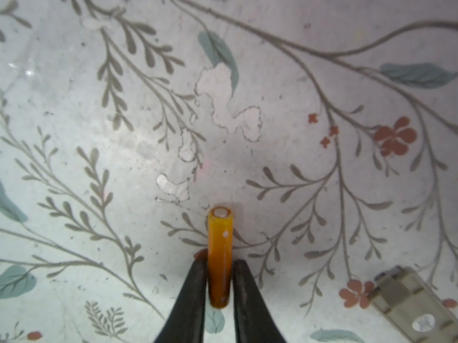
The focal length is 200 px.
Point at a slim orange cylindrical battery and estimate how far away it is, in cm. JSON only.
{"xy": [220, 240], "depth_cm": 8.3}
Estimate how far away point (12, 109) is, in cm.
7.6
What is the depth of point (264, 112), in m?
0.077
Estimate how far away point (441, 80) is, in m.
0.074
